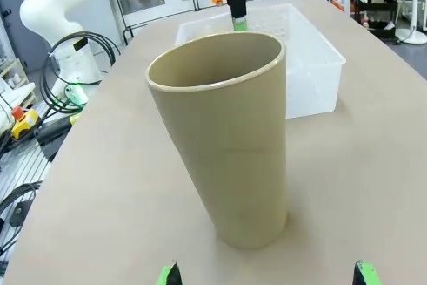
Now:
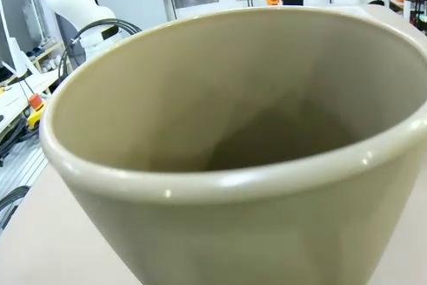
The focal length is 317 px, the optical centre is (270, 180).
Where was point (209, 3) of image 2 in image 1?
[155, 6]
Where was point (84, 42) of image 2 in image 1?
[59, 55]
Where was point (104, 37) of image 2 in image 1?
[76, 49]
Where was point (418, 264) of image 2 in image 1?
[338, 166]
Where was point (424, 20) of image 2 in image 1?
[365, 1]
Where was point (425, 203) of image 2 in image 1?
[342, 132]
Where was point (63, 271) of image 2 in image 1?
[94, 213]
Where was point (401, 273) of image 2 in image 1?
[326, 172]
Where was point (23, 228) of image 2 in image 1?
[50, 197]
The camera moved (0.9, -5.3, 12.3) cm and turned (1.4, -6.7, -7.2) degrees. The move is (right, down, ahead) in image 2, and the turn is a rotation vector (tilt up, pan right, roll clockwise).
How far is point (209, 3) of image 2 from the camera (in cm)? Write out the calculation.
Match in image 1: (155, 6)
Lens distortion: too large to triangulate
Depth by eye ≈ 348.4 cm
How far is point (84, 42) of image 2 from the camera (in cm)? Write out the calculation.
Match in image 1: (59, 55)
Lens distortion: too large to triangulate
Depth by eye ≈ 64.3 cm
